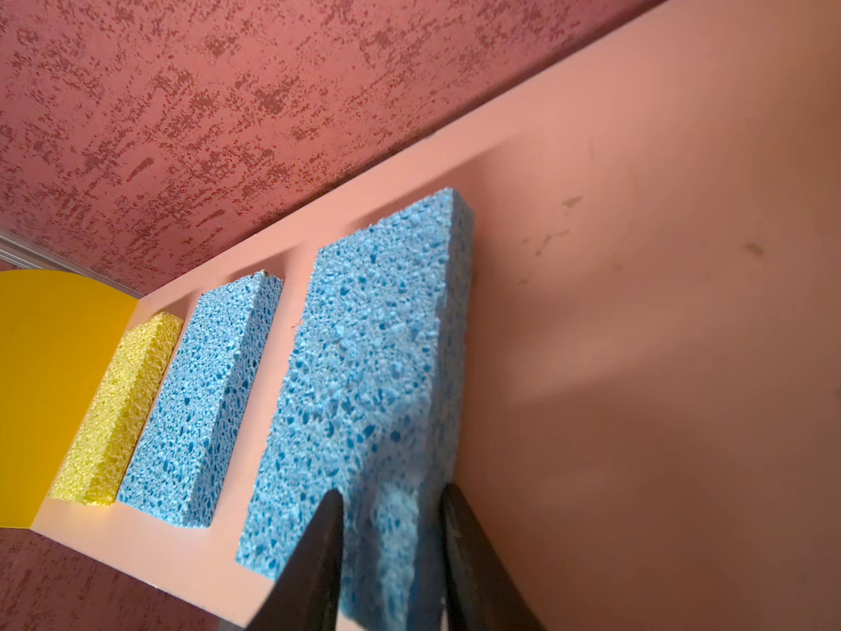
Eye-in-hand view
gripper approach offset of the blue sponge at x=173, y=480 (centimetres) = 5.3
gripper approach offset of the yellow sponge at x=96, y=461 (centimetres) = 9.8
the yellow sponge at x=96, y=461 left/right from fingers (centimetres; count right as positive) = -18.0
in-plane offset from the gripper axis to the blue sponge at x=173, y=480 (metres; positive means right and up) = [-0.097, -0.054]
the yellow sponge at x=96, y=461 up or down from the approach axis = down
